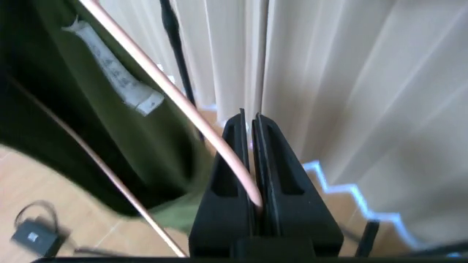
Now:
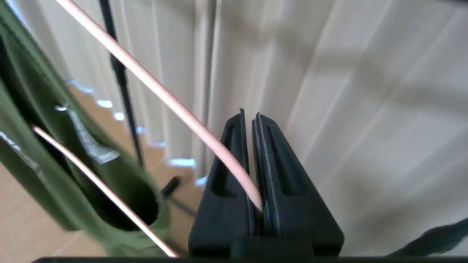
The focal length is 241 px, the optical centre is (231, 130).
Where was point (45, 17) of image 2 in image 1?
out of view
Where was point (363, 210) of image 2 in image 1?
[445, 177]
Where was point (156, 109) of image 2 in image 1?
[206, 72]
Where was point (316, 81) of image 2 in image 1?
[403, 25]
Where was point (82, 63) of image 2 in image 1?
[130, 29]
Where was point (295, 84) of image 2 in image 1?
[375, 31]
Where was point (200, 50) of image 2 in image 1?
[255, 1]
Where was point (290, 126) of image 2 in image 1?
[361, 82]
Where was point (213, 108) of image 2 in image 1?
[269, 67]
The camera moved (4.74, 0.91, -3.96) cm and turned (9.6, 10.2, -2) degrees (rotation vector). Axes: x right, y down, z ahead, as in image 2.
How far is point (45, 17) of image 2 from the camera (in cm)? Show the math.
Same point in image 1: out of view, so can't triangulate
Depth ≈ 94.3 cm
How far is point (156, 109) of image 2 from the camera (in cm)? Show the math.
Same point in image 1: (206, 72)
Lens distortion: small
Corrected for the turn = (206, 72) rotated by (-9.6, -10.2, 2) degrees = (164, 111)
Shift in x = 164 - 156 = 8 px, too small to triangulate
Depth ≈ 106.1 cm
